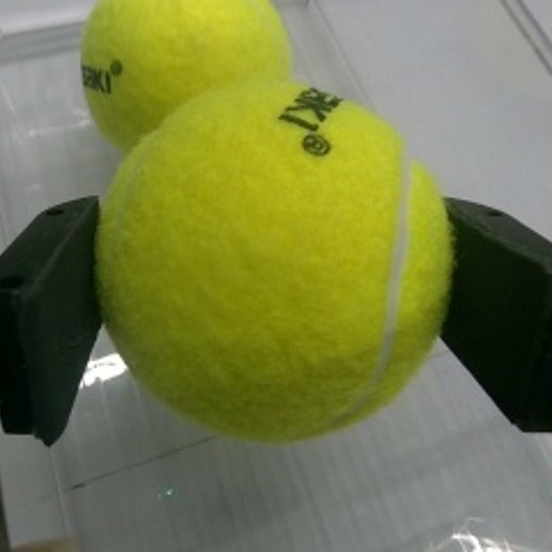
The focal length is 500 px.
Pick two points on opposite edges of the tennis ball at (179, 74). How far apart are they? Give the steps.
Physical size ≈ 5.8 cm
Edge pixels: (83, 74), (288, 74)
Size in pixels = 288 - 83 = 205 px
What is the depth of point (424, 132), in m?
0.204
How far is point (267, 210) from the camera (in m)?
0.061
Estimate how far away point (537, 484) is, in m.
0.156
